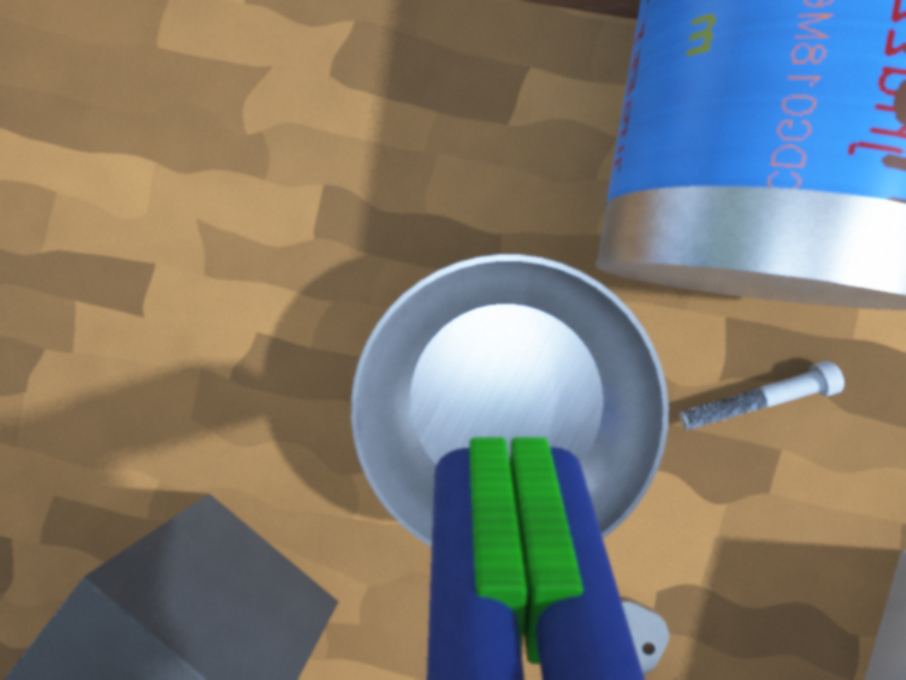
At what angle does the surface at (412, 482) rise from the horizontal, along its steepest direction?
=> Approx. 54°.
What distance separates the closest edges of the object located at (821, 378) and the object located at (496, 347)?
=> Approx. 16 mm.
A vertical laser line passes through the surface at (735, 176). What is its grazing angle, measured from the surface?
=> Approx. 59°.
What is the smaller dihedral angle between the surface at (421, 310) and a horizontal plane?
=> Approx. 57°.
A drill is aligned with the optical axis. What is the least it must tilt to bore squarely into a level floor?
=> Approx. 5°.
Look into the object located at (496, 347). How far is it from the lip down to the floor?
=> Approx. 20 mm.
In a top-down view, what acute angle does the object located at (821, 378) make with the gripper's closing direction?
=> Approx. 18°.
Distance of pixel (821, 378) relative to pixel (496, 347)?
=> Approx. 91 mm.
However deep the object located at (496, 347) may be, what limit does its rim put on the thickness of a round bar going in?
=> Approx. 79 mm.
